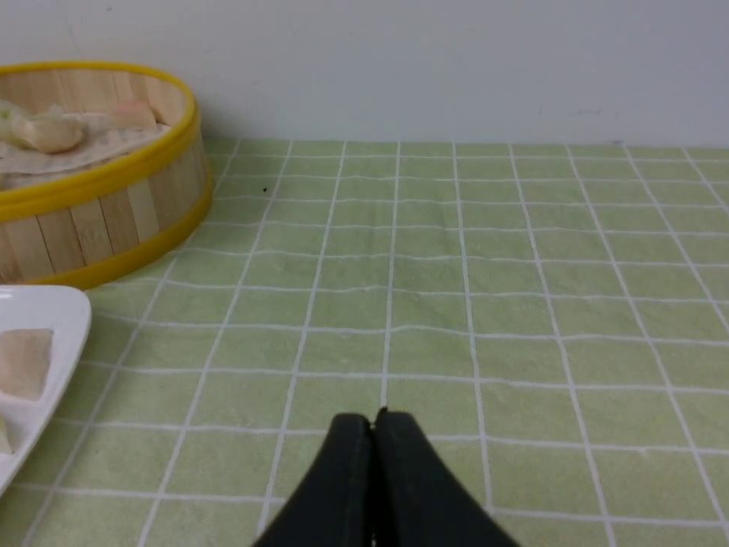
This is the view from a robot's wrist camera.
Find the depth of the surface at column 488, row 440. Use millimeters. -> 324
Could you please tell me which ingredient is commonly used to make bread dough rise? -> Yeast
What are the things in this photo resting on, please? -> A green surface with white grid lines
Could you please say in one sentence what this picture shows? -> A dark gripper reaches over a green surface with a grid of white lines, with a round wooden-looking container and a white dish holding pale items at the left.
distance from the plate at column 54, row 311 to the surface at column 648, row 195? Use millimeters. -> 420
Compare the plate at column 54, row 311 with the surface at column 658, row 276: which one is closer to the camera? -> plate at column 54, row 311
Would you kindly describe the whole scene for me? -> The view looks across a green surface marked with a white grid, with a plain pale wall behind it. On the left are a round, wood-toned container with yellow rims and part of a white dish, both holding pale items. The dark tips of a gripper point in from the bottom edge, and the rest of the surface is mostly clear.
